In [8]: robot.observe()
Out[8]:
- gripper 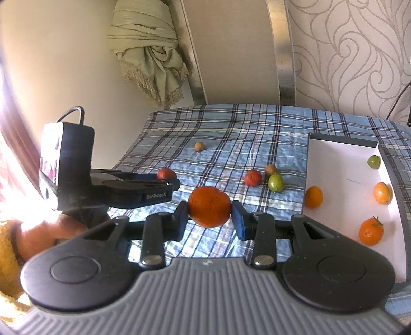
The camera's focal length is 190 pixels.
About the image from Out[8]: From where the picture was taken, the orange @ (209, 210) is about 0.121 m away.
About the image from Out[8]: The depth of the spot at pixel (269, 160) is 0.380 m.
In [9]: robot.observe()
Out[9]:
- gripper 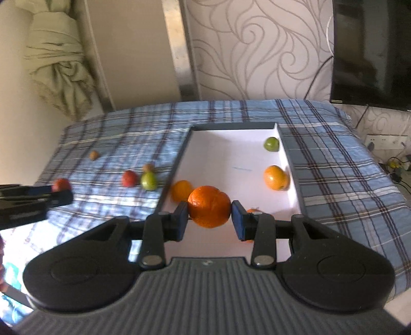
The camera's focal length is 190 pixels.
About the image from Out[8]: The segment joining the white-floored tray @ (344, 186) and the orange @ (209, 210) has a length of 0.284 m.
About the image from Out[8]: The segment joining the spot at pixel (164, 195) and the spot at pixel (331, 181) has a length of 0.282 m.
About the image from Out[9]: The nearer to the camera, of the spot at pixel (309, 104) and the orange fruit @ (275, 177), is the orange fruit @ (275, 177).
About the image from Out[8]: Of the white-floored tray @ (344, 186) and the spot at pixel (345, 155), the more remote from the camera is the spot at pixel (345, 155).
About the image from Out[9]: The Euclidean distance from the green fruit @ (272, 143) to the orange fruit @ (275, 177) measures 0.094 m.
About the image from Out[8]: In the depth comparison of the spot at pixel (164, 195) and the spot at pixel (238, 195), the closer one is the spot at pixel (164, 195).
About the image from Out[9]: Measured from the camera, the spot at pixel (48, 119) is 0.511 m away.
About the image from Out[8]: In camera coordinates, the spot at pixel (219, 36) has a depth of 0.543 m.
